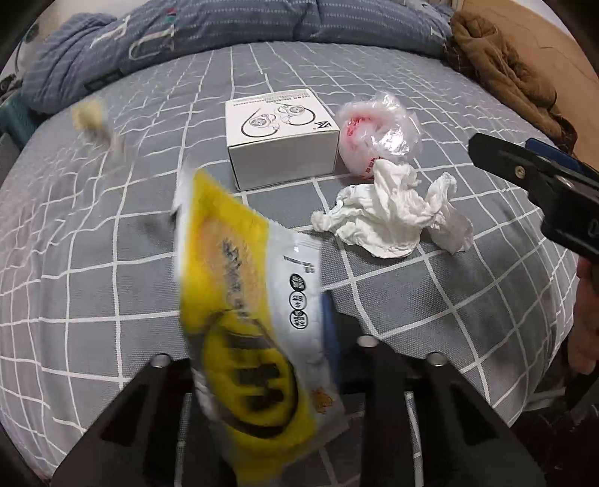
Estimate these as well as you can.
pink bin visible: No
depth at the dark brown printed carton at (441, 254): Not in view
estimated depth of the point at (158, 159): 166 millimetres
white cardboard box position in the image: (281, 139)
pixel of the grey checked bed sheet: (112, 244)
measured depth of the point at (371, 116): 130 millimetres
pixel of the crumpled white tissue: (389, 217)
